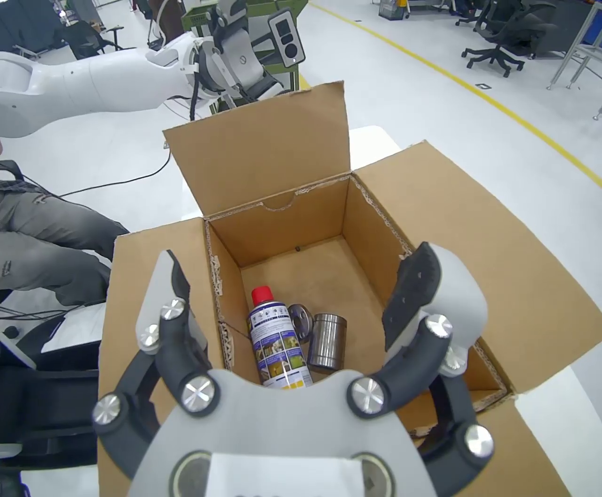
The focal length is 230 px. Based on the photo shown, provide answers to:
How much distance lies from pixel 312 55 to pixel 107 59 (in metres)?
3.08

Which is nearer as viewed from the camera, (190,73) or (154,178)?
(190,73)

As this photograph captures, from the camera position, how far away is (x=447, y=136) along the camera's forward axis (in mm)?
1676

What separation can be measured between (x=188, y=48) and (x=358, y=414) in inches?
16.62

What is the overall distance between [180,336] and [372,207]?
0.28 meters

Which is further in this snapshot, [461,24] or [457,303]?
[461,24]

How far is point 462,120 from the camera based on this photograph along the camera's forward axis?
1785mm

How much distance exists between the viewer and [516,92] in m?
1.99

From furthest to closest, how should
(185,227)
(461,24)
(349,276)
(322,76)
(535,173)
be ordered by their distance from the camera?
(461,24) > (322,76) > (535,173) > (349,276) > (185,227)

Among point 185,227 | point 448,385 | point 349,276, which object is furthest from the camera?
point 349,276

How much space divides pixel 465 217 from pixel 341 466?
298 millimetres

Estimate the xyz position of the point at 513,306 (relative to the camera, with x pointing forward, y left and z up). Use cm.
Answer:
(20.1, -21.1, -6.6)

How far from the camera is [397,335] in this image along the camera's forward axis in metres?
0.08

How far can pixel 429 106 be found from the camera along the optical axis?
6.299 ft

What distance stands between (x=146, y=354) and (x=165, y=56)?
1.344 feet

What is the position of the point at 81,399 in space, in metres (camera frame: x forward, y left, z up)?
(0.558, 0.584, -0.443)

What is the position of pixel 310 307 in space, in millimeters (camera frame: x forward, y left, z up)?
(387, -27, -119)

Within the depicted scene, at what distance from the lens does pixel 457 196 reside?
27.5cm

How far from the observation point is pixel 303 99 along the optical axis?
0.27 metres

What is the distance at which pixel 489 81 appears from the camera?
2122 millimetres

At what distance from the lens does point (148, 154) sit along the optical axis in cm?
174.7

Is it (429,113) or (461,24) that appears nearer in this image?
(429,113)

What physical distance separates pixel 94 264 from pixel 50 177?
1593 mm
